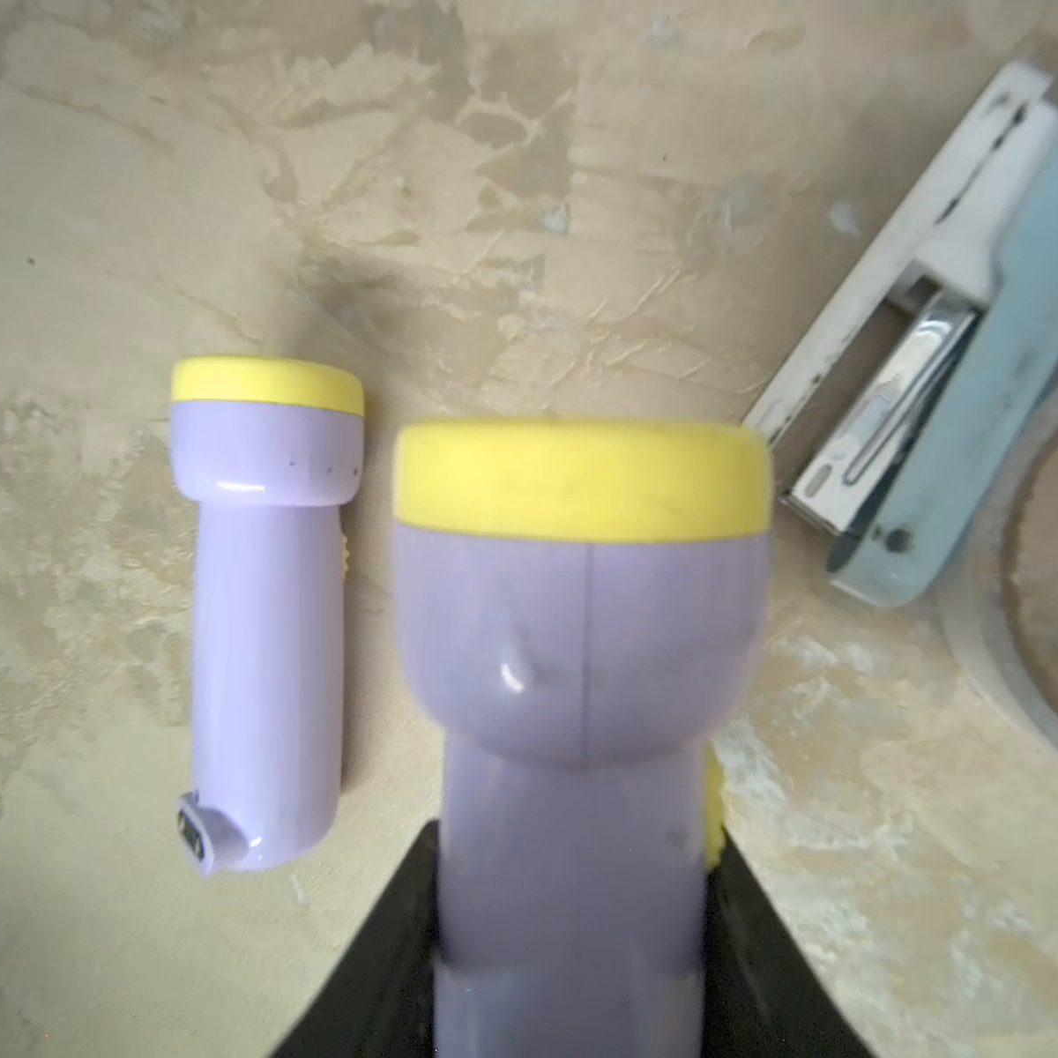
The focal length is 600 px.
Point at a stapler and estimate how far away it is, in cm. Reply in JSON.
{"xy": [994, 251], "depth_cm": 12.1}
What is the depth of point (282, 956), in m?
0.186
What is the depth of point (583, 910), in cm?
6.6
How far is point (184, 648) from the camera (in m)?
0.195
